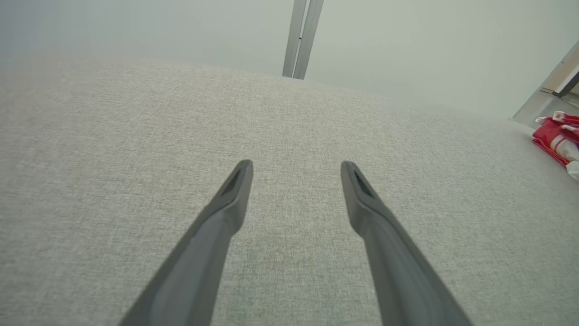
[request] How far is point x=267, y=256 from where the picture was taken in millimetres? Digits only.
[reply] 147
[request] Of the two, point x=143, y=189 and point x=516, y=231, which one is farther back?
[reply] point x=516, y=231
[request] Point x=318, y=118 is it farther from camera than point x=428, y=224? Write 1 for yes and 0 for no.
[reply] 1
